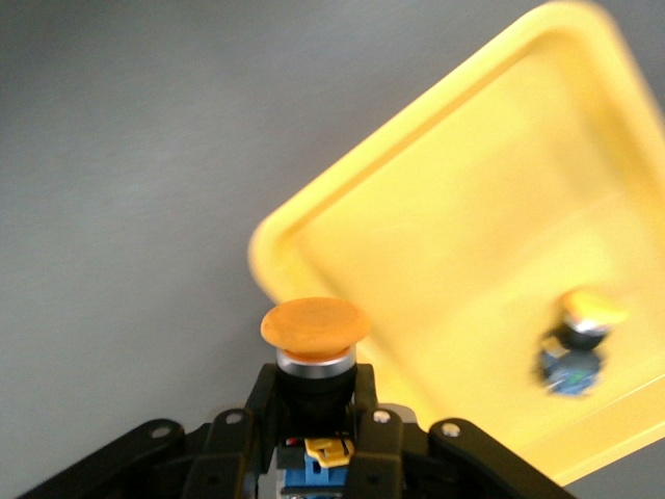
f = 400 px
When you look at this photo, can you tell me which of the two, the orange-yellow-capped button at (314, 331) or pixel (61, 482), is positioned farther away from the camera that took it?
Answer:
The orange-yellow-capped button at (314, 331).
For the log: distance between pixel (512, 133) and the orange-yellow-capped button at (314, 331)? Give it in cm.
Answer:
About 21.4 cm.
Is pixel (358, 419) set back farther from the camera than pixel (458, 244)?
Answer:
No.
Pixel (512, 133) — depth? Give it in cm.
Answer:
About 27.4 cm.
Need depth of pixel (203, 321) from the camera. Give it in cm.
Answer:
About 33.6 cm.
